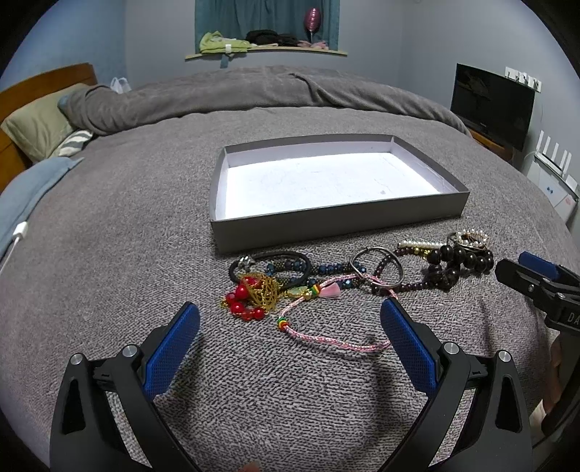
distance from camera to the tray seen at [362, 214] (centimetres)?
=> Around 18.7 centimetres
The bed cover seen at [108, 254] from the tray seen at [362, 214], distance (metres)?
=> Around 0.263 metres
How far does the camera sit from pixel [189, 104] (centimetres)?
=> Around 62.3 centimetres
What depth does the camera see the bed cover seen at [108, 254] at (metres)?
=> Around 0.183 metres
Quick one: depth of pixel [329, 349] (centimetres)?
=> Around 11.9 centimetres
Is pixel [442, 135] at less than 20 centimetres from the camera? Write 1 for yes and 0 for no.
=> 0
